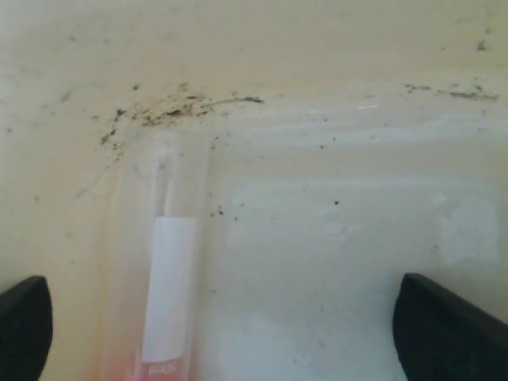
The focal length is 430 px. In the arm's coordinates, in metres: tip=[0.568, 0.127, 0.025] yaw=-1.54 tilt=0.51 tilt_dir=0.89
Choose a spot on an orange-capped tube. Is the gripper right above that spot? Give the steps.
Orange-capped tube: pixel (163, 289)
Going straight down, the gripper lands at: (248, 289)
Error right in the picture ~ -0.020 m
Error up in the picture ~ 0.002 m
Picture right, in the arm's axes = (cos(yaw), sin(yaw)) = (cos(-1.54), sin(-1.54)) = (0.031, -1.000)
Picture up, in the arm's axes = (-sin(yaw), cos(yaw)) = (1.000, 0.031)
Move = error right * picture right + error up * picture up = -0.020 * (0.031, -1.000) + 0.002 * (1.000, 0.031) = (0.001, 0.020) m
New position = tip + move = (0.568, 0.127) + (0.001, 0.020) = (0.569, 0.147) m
Distance to move = sqrt(0.001**2 + 0.020**2) = 0.02002 m
Lined up (within 0.02 m)? 0.02002 >= 0.02, so no
